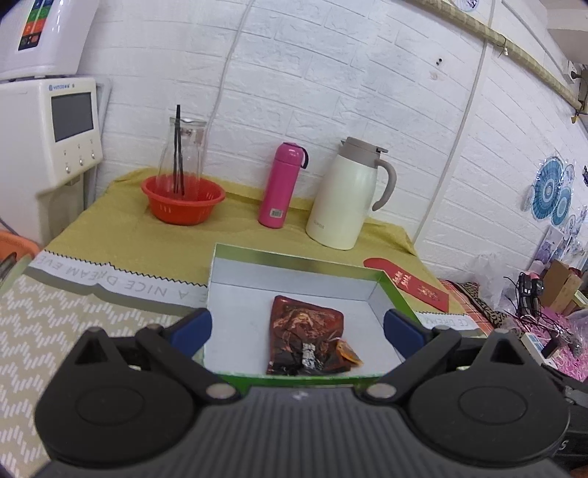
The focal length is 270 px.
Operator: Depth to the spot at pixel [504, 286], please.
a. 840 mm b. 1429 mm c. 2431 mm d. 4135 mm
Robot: a
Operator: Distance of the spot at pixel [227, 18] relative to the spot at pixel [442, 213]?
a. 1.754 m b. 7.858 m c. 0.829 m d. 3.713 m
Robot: c
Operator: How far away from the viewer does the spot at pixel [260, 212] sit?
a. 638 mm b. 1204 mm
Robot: a
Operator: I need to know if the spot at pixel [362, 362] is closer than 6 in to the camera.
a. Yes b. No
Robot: b
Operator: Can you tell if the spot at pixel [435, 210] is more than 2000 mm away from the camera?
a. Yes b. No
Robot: b
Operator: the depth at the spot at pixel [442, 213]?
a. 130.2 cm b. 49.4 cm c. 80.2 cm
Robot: c
